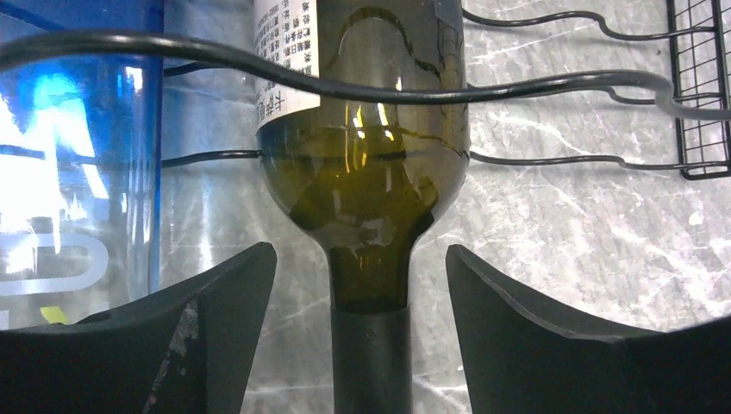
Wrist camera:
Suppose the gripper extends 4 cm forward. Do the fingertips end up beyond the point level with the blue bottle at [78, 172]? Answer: Yes.
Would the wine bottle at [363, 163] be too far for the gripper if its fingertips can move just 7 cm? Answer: No.
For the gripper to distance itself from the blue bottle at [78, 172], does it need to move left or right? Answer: Right.
